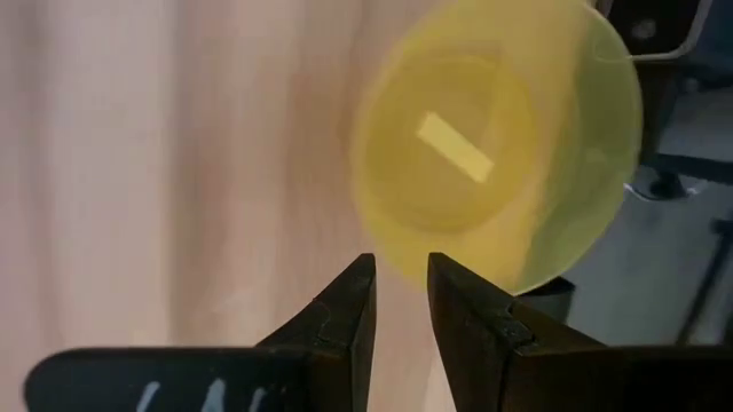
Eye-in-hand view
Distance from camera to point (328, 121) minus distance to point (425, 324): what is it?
About -1.7 inches.

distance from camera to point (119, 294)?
About 6.5 inches.

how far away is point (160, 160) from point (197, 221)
About 1.2 inches.

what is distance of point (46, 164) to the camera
About 5.7 inches.

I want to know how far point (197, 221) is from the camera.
About 6.5 inches.

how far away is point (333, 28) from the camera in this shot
About 6.2 inches.

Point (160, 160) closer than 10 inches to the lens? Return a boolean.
True

